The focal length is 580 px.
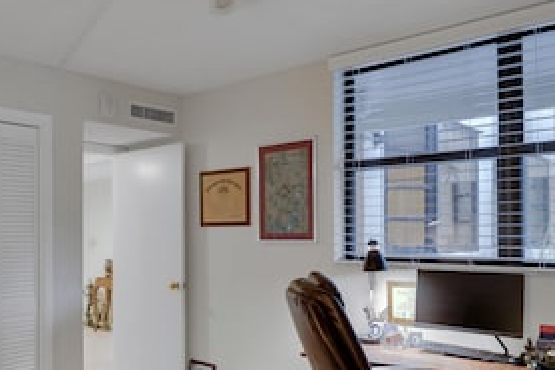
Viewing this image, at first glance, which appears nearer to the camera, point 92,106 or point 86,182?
point 92,106

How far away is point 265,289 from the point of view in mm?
4068

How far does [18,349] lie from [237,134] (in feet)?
7.01

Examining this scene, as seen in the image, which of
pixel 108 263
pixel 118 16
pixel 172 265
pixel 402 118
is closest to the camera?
pixel 118 16

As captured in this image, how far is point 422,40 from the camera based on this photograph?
11.5ft

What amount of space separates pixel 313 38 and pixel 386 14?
455mm

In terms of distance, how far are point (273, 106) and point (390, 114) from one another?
813 mm

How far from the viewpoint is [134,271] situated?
4624 mm

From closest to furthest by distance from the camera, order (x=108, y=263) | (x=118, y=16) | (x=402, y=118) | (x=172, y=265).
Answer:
(x=118, y=16), (x=402, y=118), (x=172, y=265), (x=108, y=263)

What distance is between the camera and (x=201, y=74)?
4.09m

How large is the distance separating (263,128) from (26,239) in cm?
180

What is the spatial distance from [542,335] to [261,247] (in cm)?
175

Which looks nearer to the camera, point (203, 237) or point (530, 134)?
point (530, 134)

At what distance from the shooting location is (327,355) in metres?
2.04

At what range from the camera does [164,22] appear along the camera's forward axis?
125 inches

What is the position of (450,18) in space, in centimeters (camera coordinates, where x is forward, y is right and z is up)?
(337, 87, 87)

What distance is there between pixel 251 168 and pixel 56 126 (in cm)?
139

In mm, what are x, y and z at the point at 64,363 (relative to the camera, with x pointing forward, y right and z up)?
(3541, -1400, -1174)

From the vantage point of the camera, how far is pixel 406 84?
12.1ft

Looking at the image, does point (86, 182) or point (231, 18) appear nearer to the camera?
point (231, 18)

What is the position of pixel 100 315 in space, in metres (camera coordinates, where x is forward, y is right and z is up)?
(7.25, -2.35, -1.73)

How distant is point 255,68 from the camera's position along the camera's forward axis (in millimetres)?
4031

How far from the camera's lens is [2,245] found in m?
3.25
